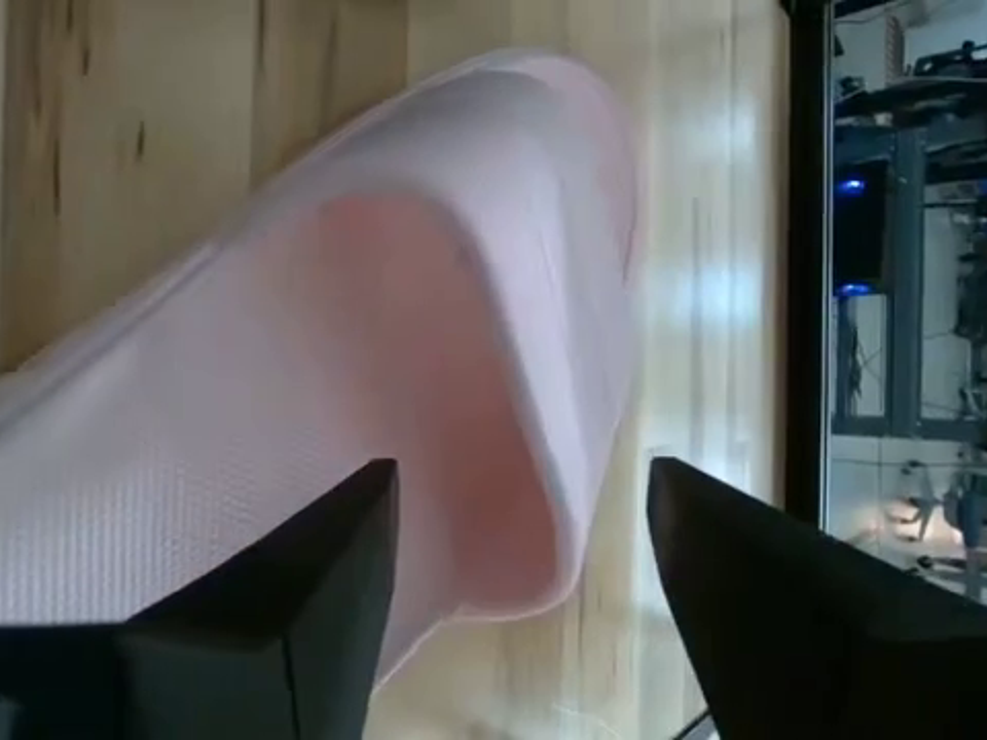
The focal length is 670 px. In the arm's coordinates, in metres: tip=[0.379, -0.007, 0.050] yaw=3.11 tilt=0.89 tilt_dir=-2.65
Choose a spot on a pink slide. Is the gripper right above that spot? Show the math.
Pink slide: pixel (395, 321)
Going straight down, the gripper lands at: (321, 461)
Error right in the image ≈ 0.015 m
Error up in the image ≈ 0.032 m
Image right, in the arm's axes = (cos(yaw), sin(yaw)) = (cos(3.11), sin(3.11)) = (-1.000, 0.032)
Image up, in the arm's axes = (-sin(yaw), cos(yaw)) = (-0.032, -1.000)
Move = error right × image right + error up × image up = 0.015 × (-1.000, 0.032) + 0.032 × (-0.032, -1.000) = (-0.016, -0.032) m
Target = tip + move = (0.379, -0.007) + (-0.016, -0.032) = (0.363, -0.039) m
Distance to move = √((-0.016)² + (-0.032)²) = 0.036 m
Lined up (within 0.02 m)? 0.036 ≥ 0.02, so no
